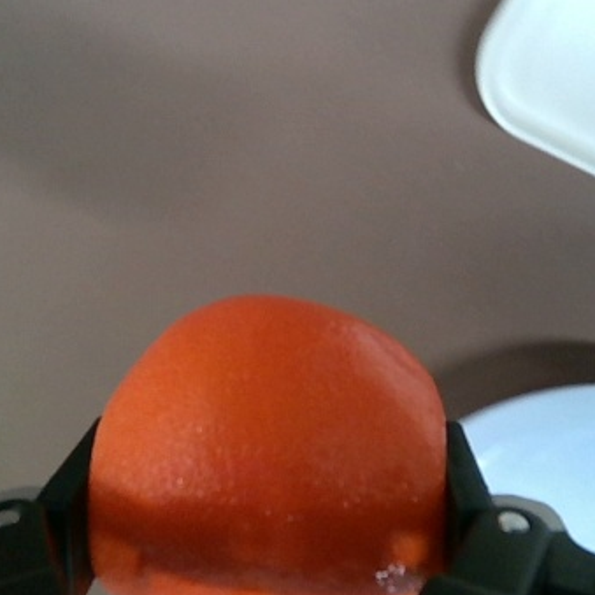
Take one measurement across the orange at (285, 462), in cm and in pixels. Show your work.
True size: about 6.6 cm
Edges: (92, 462), (444, 462)
Apparent size = 444 - 92 = 352 px
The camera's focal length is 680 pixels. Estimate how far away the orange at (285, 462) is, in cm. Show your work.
Depth = focal length * true size / apparent size = 680 * 6.6 / 352 = 12.8 cm
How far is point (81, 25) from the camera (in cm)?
29.4
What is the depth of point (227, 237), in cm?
33.9
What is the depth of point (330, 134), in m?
0.311
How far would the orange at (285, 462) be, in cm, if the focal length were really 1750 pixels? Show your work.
Depth = focal length * true size / apparent size = 1750 * 6.6 / 352 = 32.8 cm
